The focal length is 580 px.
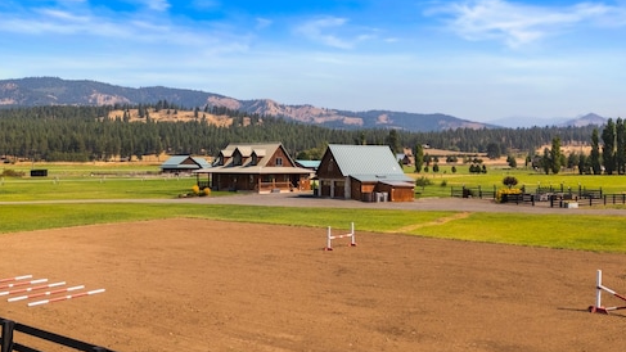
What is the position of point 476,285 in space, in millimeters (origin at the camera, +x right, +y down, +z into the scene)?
(6225, 4195, 21930)

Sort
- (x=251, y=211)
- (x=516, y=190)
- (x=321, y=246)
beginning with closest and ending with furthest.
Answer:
(x=321, y=246)
(x=251, y=211)
(x=516, y=190)

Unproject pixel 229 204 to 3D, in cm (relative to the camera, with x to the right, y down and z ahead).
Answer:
(-870, 303, 6030)

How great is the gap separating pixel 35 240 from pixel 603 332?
30722 millimetres

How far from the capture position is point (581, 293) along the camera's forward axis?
67.3ft

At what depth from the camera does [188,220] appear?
150 feet

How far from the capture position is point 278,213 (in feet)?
167

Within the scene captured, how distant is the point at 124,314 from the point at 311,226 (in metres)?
23.6

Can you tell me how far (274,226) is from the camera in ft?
135

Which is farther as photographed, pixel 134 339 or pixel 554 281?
pixel 554 281

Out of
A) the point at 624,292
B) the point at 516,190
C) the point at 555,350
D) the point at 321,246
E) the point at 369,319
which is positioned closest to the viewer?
the point at 555,350

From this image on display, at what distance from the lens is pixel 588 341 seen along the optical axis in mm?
15172

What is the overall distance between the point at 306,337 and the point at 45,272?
14.5 meters

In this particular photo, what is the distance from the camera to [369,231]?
38.6m

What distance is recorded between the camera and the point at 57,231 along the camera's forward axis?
127 feet

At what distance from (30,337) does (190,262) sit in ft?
38.6

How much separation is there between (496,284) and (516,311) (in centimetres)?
398

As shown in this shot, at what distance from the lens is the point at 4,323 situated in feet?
41.1

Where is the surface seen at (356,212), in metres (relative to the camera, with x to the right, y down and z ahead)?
(3.99, 3.35, 52.56)

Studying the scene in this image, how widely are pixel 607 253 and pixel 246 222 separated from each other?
980 inches

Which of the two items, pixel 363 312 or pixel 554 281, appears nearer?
pixel 363 312

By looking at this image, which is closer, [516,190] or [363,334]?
[363,334]

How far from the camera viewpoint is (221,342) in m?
15.2
